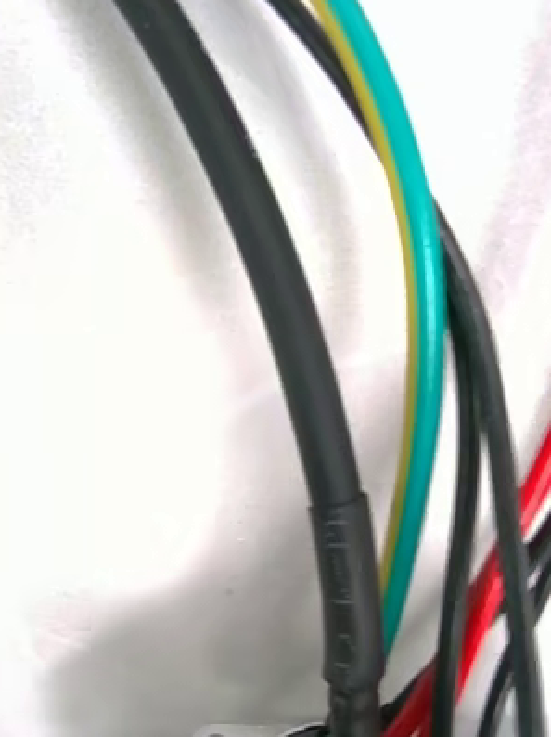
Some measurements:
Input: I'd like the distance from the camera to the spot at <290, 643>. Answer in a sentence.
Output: The camera is 9.8 cm from the spot at <290, 643>.
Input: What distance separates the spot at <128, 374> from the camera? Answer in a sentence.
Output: That's 9.1 cm.
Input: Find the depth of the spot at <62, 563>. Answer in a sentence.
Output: The camera is 9.7 cm from the spot at <62, 563>.
